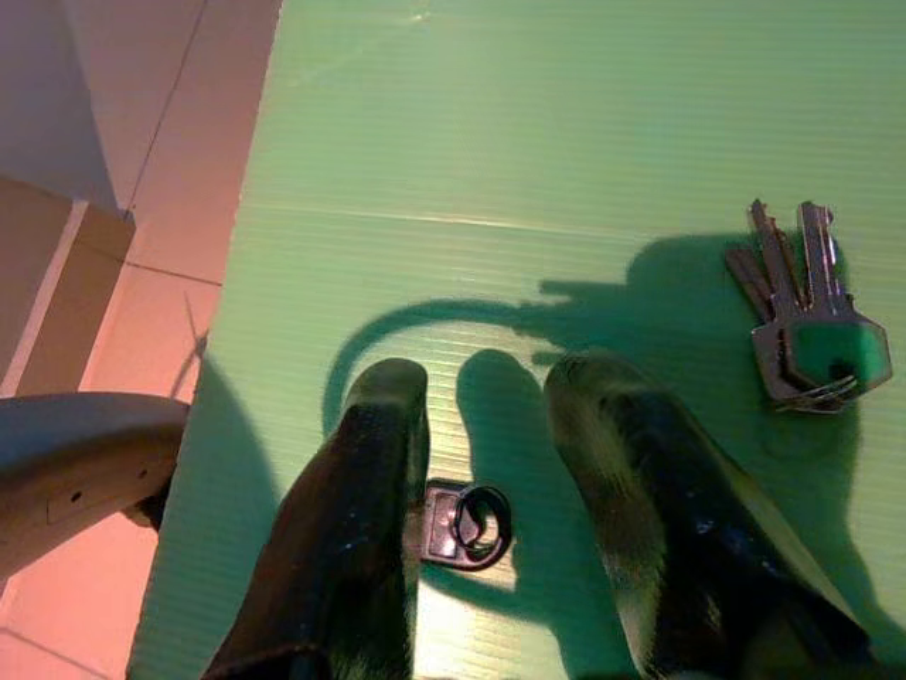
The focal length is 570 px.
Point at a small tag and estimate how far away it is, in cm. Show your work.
Position in the image: (465, 522)
Opposite edges: (464, 569), (471, 486)
Size in pixels = √((471 − 464)² + (569 − 486)²) = 83 px
True size ≈ 1.8 cm
Depth = focal length × true size ÷ size in pixels = 570 × 1.8 ÷ 83 = 12.4 cm
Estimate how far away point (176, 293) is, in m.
0.82
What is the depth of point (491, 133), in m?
0.16
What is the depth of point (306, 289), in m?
0.16
